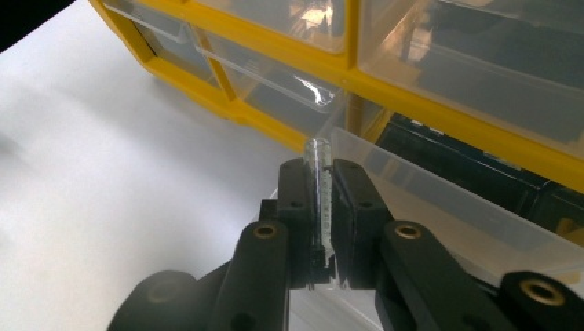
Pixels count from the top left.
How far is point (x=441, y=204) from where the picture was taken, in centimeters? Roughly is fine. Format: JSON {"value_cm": 14}
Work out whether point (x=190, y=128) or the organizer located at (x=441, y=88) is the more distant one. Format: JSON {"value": "point (x=190, y=128)"}
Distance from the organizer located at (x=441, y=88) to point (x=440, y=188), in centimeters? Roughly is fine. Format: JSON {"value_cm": 4}
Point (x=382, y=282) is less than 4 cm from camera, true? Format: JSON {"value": false}
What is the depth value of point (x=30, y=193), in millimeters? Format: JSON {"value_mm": 286}
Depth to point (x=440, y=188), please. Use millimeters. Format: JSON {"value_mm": 133}
